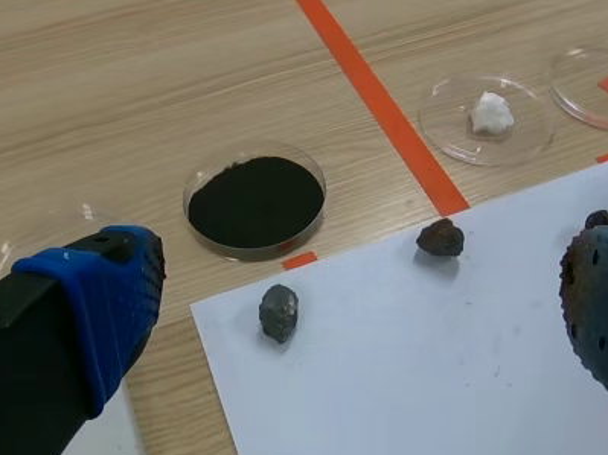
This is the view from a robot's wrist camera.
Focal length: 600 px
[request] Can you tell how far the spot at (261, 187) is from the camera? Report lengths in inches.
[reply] 15.0 in.
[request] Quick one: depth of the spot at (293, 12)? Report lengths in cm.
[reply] 50.3 cm.
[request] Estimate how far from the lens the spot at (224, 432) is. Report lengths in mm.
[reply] 287 mm.
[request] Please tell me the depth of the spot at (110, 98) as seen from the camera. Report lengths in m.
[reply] 0.445 m.
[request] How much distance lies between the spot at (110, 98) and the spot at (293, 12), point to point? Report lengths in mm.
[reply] 167 mm.
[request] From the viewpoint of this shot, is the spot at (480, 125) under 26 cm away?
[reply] No.
